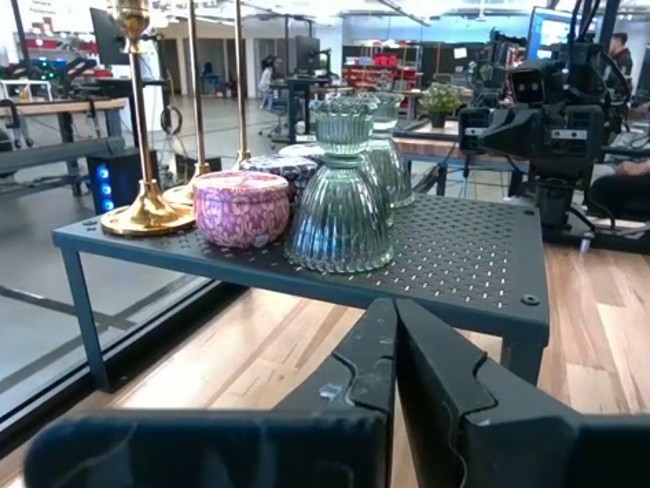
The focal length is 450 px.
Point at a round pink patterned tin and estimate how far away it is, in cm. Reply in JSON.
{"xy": [241, 198], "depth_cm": 26.6}
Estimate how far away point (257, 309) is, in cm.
48.6
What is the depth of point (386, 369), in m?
0.07
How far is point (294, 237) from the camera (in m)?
0.27
